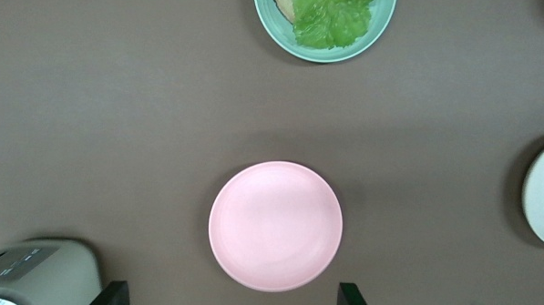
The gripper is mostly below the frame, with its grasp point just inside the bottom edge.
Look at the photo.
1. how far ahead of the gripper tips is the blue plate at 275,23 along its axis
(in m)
0.354 m.
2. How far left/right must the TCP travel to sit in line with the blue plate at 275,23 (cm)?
Maybe 3.8 cm to the right.
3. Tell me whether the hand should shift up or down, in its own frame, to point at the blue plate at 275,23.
You'd move up.
